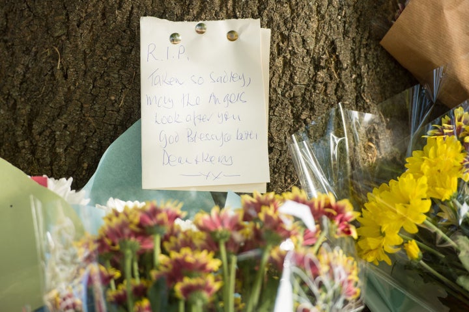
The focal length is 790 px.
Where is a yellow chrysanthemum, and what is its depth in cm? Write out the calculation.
Position in the image: (391, 216)
Opposite edges: (363, 258), (421, 177)
Apparent span = √((421 − 363)² + (258 − 177)²) = 100 px
True span ≈ 10.2 cm
Depth = focal length × true span ÷ apparent span = 790 × 10.2 ÷ 100 = 80.6 cm
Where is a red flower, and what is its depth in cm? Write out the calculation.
Position in the image: (159, 216)
Opposite edges: (139, 223), (182, 206)
Apparent span = √((182 − 139)² + (223 − 206)²) = 46 px
True span ≈ 4.0 cm
Depth = focal length × true span ÷ apparent span = 790 × 4.0 ÷ 46 = 68.7 cm
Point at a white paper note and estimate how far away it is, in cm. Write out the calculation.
Position in the image: (204, 105)
Opposite edges: (197, 22), (208, 190)
Apparent span = √((208 − 197)² + (190 − 22)²) = 168 px
True span ≈ 19.5 cm
Depth = focal length × true span ÷ apparent span = 790 × 19.5 ÷ 168 = 91.7 cm
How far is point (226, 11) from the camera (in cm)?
92.0
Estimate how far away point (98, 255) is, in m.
0.669
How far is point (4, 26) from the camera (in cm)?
92.6
